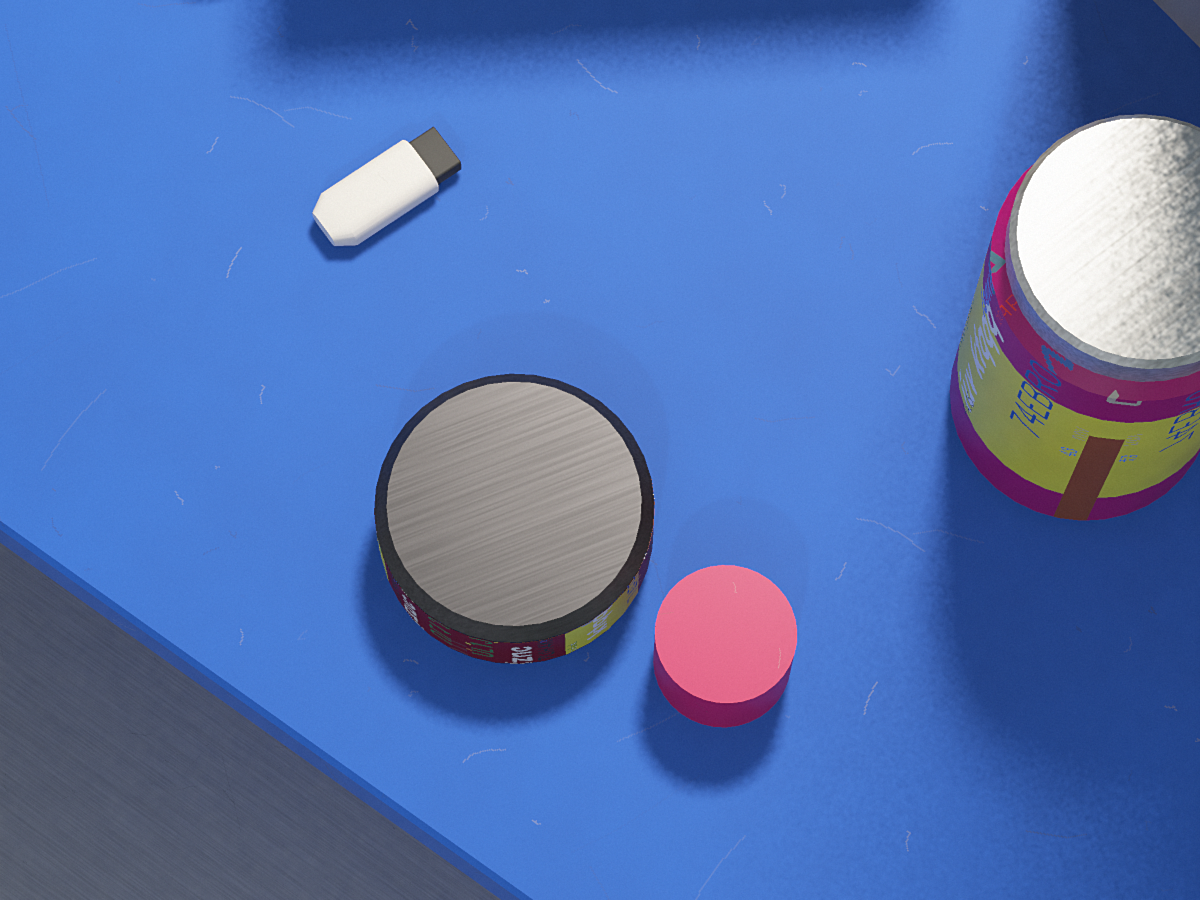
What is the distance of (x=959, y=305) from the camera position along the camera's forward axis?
110.0cm

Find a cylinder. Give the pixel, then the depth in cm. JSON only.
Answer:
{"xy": [724, 645], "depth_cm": 103.3}

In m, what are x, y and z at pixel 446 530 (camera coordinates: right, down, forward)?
(-0.046, 0.024, 1.041)

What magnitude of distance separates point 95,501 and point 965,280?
284mm

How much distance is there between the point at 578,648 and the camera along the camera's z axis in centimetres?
106.0

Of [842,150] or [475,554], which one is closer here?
[475,554]

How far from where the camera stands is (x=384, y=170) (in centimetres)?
110.1

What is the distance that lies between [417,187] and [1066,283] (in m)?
0.24

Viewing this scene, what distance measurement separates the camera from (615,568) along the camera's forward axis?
3.402ft

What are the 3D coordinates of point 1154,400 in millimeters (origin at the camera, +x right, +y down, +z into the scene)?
(154, -14, 960)

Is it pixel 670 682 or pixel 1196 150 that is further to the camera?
pixel 670 682

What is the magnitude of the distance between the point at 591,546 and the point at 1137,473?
0.539 feet

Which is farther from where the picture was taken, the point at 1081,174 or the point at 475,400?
the point at 475,400

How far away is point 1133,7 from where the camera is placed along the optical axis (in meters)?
1.13

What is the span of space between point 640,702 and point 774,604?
0.06 m

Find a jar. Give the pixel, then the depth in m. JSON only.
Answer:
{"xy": [1089, 325], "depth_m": 0.945}

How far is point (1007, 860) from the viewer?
1046mm

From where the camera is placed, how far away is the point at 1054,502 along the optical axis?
3.475 ft

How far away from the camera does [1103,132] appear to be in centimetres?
96.2
